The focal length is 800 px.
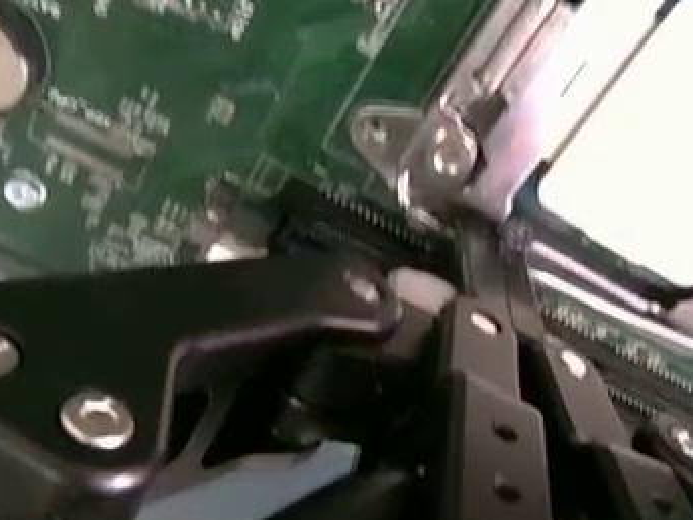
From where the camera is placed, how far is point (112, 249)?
167 mm

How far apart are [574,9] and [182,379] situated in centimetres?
8.3

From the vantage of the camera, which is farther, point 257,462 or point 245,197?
point 245,197

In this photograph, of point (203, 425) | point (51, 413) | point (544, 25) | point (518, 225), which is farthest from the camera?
point (518, 225)

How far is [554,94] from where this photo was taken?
0.131 metres

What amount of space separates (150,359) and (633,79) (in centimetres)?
8.9

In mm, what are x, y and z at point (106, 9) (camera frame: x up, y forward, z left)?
(42, 141, 40)

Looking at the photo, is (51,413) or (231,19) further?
(231,19)

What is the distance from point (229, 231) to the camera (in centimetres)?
14.2

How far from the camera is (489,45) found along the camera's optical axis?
5.13 inches

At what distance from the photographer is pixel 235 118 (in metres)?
0.149

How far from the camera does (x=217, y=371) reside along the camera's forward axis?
3.67 inches

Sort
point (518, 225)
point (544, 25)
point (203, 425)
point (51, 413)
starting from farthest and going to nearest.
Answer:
point (518, 225)
point (544, 25)
point (203, 425)
point (51, 413)

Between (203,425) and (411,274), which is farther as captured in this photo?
(411,274)

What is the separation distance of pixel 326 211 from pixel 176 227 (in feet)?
0.104

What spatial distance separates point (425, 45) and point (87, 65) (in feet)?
0.195

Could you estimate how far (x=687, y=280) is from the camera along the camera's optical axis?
0.146 m

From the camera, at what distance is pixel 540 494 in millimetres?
82

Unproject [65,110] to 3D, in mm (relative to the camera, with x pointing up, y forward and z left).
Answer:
(27, 152, 51)

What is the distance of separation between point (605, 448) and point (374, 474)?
31mm

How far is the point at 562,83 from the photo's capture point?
130mm

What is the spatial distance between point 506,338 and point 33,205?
0.326 ft

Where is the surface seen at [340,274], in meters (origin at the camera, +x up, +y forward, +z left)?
(-0.002, 0.114, 0.001)
